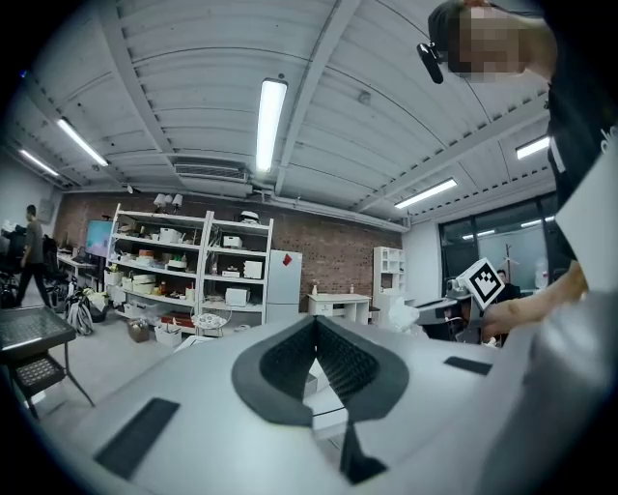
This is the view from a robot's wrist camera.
A straight line from the surface at (353, 277) to the surface at (237, 246) would be 264 centimeters long.
The surface at (313, 270) lies at a distance from the surface at (243, 177) of about 223 centimeters.
In camera coordinates, the surface at (237, 246) has a depth of 215 centimeters.
Given the surface at (243, 177) and the surface at (314, 198), the farther one from the lens is the surface at (314, 198).
The surface at (441, 220) sits 309 centimeters from the camera.
From the viewpoint of this photo, the surface at (313, 270) is 310 centimeters away.
The Euclidean distance from the surface at (323, 243) to the surface at (314, 198) measures 109 centimeters.
